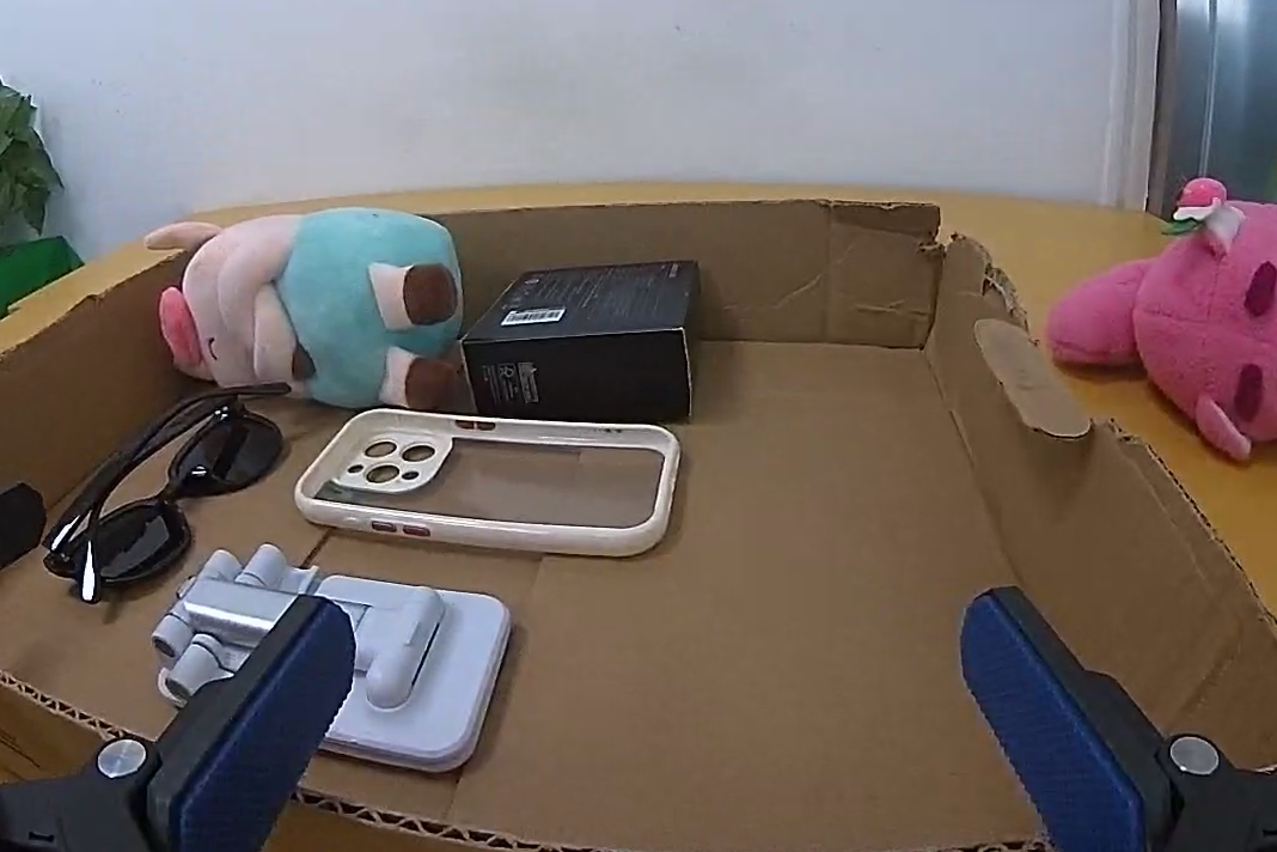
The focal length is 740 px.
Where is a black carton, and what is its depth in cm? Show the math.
Pixel: (582, 344)
Edge pixels: (463, 341), (686, 341)
Apparent span = 686 - 463 = 223 px
True span ≈ 9.9 cm
Distance = focal length * true span / apparent span = 740 * 9.9 / 223 = 32.9 cm
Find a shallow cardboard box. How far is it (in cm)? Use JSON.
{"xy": [735, 776], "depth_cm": 16.8}
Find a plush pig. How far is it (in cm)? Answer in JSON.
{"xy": [337, 305], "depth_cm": 30.6}
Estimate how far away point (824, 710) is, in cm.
18.6
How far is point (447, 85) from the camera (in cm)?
84.6
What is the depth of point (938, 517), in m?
0.261
